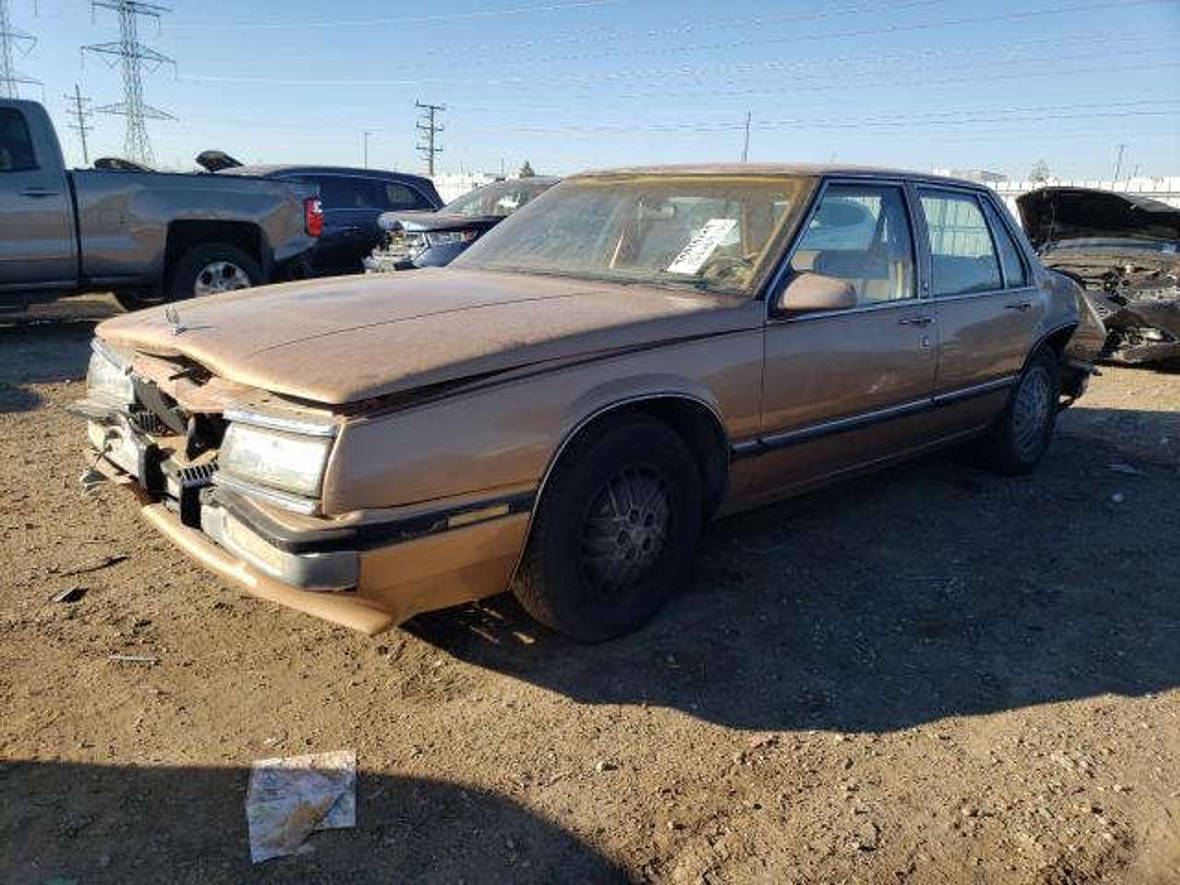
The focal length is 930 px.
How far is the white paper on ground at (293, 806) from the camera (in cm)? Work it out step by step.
Endpoints: (293, 755), (293, 855)
Physical size: about 25.7 cm
Size in the image = 855 - 755 = 100 px
Distance from the camera = focal length * physical size / size in the image = 930 * 25.7 / 100 = 239.0 cm
